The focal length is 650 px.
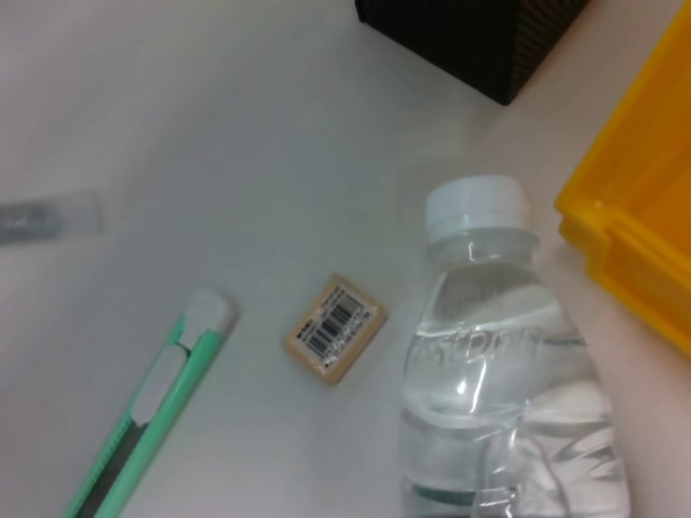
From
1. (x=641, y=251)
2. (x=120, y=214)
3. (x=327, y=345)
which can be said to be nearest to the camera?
(x=641, y=251)

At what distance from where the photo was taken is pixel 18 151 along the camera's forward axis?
0.269m

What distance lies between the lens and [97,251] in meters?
0.251

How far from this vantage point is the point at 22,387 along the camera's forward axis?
9.49 inches

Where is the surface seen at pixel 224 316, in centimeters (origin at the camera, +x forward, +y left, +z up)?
(22.7, 4.5, -1.9)

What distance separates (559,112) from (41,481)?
0.226m

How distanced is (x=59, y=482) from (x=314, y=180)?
13.9cm

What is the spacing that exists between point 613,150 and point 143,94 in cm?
19.0

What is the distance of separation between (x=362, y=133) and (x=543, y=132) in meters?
0.066

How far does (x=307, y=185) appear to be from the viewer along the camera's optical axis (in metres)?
0.246

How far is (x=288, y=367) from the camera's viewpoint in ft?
0.748

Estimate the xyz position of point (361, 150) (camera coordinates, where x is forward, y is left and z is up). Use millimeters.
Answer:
(246, -3, 42)

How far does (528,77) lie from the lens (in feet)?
0.791

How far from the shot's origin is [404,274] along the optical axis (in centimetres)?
23.1

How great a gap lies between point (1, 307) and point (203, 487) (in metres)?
0.106

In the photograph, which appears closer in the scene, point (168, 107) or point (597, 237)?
point (597, 237)

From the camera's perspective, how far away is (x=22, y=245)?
0.843 ft

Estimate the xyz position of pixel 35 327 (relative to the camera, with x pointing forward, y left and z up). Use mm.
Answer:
(247, 119, -25)

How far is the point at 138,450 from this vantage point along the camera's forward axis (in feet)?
0.720

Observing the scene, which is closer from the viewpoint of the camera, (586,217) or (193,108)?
(586,217)

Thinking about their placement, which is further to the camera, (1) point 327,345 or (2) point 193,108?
(2) point 193,108

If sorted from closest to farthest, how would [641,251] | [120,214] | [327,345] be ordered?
[641,251] < [327,345] < [120,214]

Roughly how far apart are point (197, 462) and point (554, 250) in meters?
0.142
